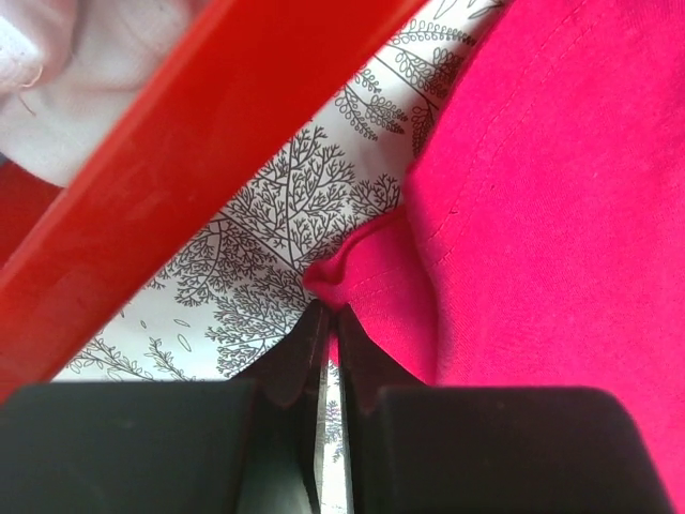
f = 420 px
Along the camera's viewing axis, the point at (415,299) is 14.9 centimeters out.
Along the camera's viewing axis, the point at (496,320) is 15.4 centimeters out.
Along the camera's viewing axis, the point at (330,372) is 16.6 centimeters out.
